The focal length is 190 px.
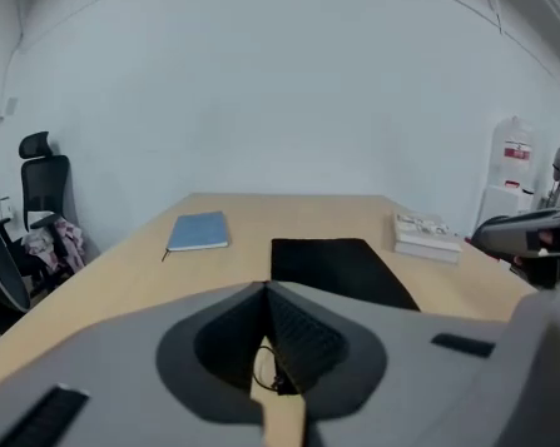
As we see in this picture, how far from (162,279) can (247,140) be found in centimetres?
72.5

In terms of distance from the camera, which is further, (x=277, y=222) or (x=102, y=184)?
(x=102, y=184)

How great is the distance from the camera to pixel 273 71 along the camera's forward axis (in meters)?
0.702

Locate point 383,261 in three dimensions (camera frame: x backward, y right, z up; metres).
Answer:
(-0.410, 0.236, -0.090)

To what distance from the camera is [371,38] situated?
0.638 metres

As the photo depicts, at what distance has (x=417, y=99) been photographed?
769 mm

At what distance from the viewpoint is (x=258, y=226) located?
1.821ft

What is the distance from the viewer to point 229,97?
0.737m

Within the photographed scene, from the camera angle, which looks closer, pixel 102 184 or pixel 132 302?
pixel 132 302

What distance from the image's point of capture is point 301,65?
69.6 centimetres

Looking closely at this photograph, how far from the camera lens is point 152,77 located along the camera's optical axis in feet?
2.146

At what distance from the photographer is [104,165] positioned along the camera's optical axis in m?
0.820

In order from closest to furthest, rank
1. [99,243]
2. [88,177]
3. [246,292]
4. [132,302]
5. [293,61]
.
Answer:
1. [246,292]
2. [132,302]
3. [293,61]
4. [88,177]
5. [99,243]

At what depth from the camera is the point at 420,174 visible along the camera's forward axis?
933 millimetres

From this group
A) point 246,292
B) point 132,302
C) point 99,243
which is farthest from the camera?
point 99,243

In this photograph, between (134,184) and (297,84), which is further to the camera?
(134,184)

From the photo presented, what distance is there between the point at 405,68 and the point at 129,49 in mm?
1526

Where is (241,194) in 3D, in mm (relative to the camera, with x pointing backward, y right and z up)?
(-871, -184, 135)

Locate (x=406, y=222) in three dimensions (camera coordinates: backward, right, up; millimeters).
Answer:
(-525, 383, -7)

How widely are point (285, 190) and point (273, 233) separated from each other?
0.459 meters

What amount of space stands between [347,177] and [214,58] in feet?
2.939

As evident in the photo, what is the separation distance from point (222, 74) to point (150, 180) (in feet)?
2.232

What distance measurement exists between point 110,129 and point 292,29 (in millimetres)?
1132
